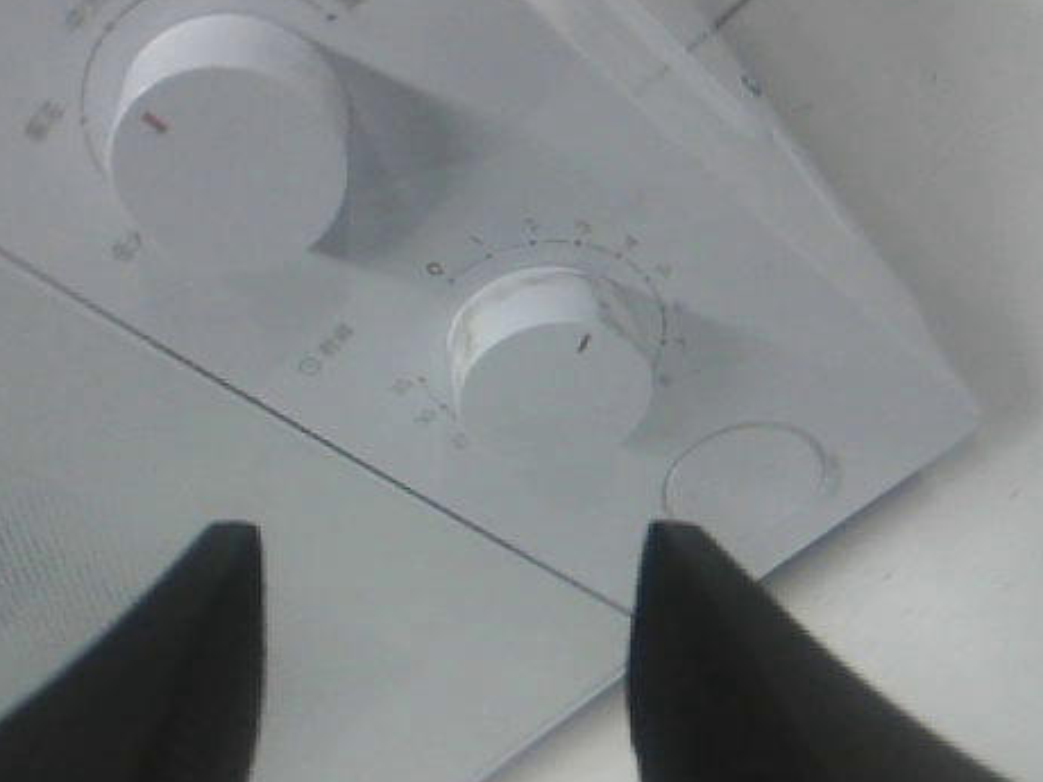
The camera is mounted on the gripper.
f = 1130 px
Question: Is the dial knob at pixel (232, 119)'s width bigger than 0.06 metres? Answer yes or no.
Answer: No

Question: Estimate depth: the dial knob at pixel (232, 119).
Answer: About 0.172 metres.

